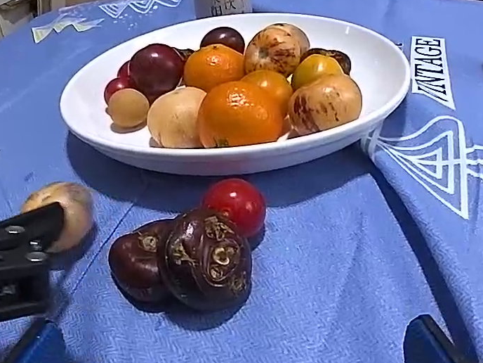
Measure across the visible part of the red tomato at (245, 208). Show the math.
Actual size ≈ 3.0 cm
Opposite edges: (213, 185), (264, 222)
Apparent size = √((264 − 213)² + (222 − 185)²) = 63 px
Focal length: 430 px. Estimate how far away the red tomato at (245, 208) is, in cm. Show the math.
Depth = focal length × actual size / apparent size = 430 × 3.0 / 63 = 20.5 cm
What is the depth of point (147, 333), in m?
0.177
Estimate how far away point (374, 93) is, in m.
0.288
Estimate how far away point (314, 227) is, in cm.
21.6
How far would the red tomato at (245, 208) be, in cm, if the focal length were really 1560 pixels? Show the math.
Depth = focal length × actual size / apparent size = 1560 × 3.0 / 63 = 74.3 cm
